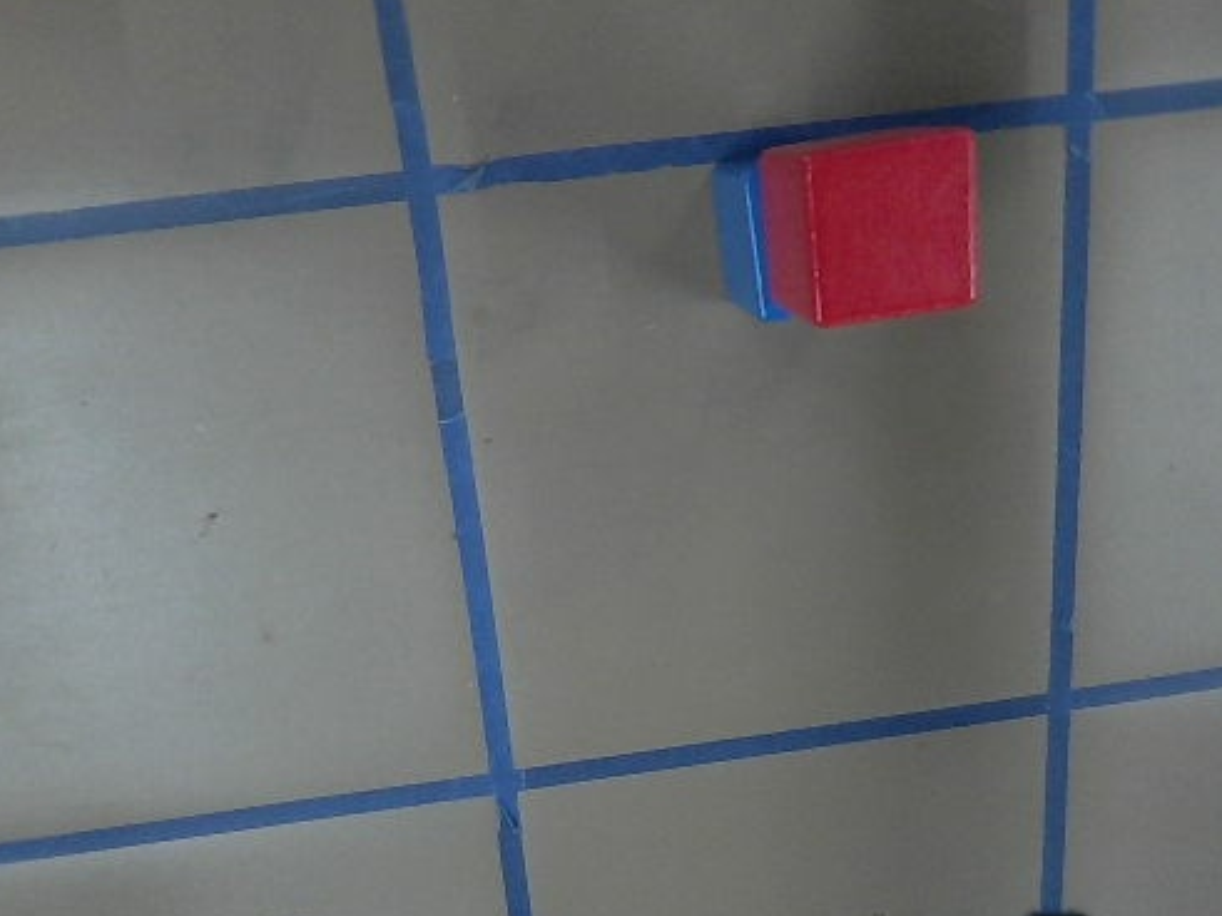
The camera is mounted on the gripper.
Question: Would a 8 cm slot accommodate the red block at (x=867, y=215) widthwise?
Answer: yep

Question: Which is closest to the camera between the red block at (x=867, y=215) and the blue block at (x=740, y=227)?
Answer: The red block, it seems.

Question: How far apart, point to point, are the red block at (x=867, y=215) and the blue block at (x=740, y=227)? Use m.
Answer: My estimate is 0.07 m.

